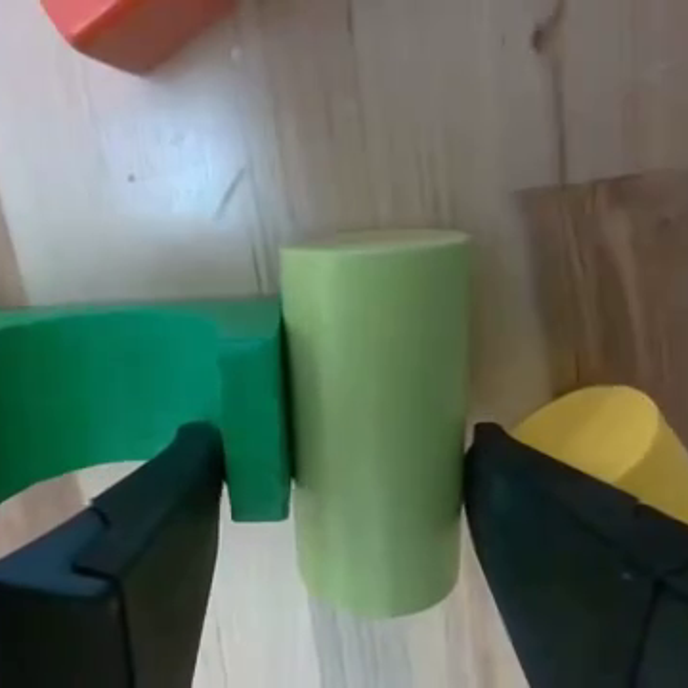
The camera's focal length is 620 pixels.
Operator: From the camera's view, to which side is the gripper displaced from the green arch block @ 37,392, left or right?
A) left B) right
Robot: B
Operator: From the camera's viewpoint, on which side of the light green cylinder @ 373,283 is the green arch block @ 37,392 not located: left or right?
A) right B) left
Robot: A
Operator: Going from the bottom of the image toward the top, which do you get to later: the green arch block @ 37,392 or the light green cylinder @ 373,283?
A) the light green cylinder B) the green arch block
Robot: A
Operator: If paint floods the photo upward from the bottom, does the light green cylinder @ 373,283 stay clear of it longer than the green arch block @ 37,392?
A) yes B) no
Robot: A
